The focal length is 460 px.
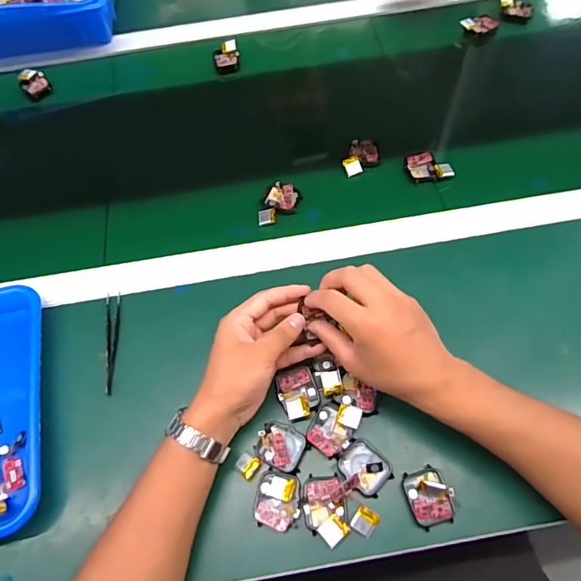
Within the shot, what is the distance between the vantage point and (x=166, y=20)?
2.518 feet

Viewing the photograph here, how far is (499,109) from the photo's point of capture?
3.479 feet

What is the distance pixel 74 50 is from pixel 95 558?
2.358 feet

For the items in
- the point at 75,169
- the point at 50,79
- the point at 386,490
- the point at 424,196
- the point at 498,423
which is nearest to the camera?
the point at 498,423

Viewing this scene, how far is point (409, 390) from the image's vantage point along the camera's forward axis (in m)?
0.375

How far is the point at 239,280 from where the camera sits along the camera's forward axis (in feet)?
1.788

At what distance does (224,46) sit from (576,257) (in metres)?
0.557

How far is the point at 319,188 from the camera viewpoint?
0.569 meters

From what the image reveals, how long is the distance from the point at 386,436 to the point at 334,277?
16.1cm

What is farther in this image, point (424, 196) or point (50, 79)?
point (50, 79)

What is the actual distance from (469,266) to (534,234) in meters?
0.072

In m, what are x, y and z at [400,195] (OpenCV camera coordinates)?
(0.136, -0.117, 0.564)

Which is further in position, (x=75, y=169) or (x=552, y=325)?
(x=75, y=169)

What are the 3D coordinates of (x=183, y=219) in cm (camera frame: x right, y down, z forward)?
(-19.4, -12.8, 83.8)

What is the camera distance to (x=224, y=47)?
0.691 m

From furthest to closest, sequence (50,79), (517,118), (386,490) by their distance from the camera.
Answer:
(517,118)
(50,79)
(386,490)

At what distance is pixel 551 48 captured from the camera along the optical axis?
3.106 feet

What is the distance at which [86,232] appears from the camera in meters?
0.737

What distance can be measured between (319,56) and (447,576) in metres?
0.752

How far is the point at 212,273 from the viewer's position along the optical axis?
0.603m

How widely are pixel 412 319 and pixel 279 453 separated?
173 millimetres

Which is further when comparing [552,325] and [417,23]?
[417,23]

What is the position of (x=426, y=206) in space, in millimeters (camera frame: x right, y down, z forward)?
(168, -102, 561)
